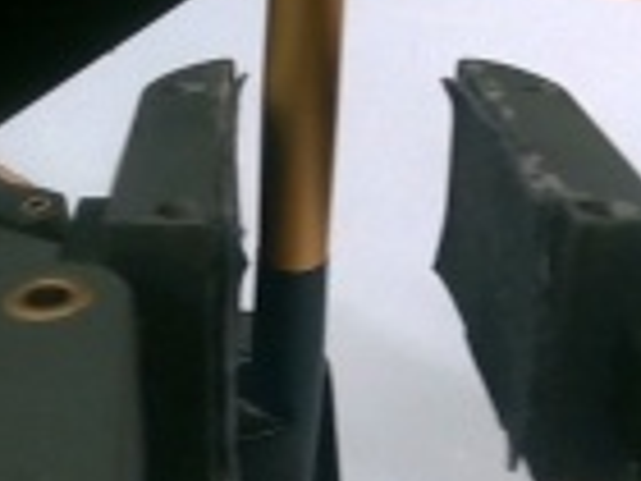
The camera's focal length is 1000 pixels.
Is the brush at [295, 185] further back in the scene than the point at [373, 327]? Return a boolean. false
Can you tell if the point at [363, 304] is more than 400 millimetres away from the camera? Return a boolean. false
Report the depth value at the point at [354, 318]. Depth: 33.0 centimetres.
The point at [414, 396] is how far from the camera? 29.8 centimetres, roughly.
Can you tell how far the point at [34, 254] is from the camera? The camera is 15.5 centimetres from the point at [34, 254].
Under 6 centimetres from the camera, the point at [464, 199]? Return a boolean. false
